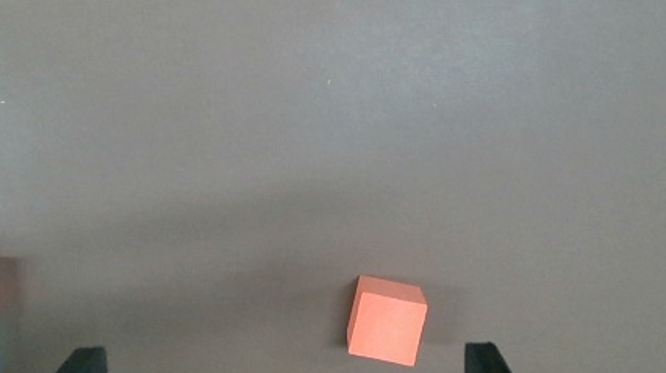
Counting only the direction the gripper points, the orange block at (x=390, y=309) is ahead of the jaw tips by 37.2cm.
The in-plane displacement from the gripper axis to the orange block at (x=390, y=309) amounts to 7.0cm right and 14.7cm down.
